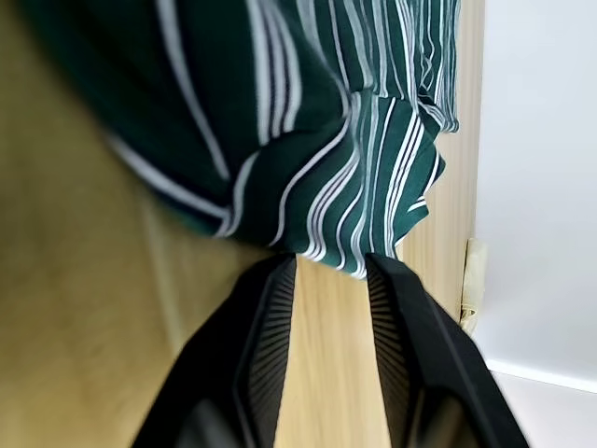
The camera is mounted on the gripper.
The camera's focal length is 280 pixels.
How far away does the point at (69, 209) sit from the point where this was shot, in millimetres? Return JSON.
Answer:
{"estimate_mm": 61}
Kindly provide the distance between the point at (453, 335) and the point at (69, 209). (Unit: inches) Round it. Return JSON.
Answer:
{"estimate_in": 3}
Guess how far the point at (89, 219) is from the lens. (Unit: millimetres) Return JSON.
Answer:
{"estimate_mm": 65}
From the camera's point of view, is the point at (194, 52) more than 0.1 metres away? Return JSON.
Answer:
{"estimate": false}
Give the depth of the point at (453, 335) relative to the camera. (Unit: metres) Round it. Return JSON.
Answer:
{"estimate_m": 0.06}
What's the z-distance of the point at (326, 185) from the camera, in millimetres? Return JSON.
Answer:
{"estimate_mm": 102}
